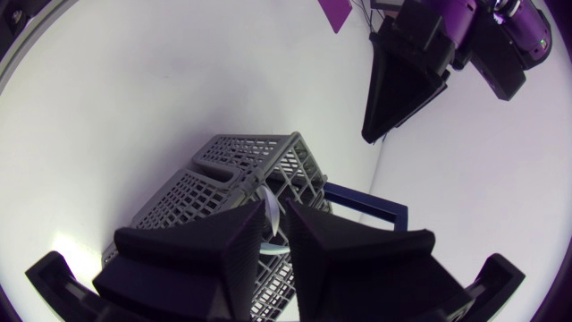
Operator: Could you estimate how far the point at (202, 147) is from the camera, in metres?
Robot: Somewhere near 0.224 metres.
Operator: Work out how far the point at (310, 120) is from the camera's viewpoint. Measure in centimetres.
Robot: 38.4 centimetres.
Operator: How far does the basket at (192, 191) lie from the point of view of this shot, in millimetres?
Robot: About 157 millimetres.
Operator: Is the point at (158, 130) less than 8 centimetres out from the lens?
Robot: No.
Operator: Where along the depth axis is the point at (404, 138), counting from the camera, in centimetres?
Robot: Close to 78.2 centimetres.
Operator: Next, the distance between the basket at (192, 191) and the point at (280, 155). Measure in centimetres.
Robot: They're about 8.0 centimetres apart.
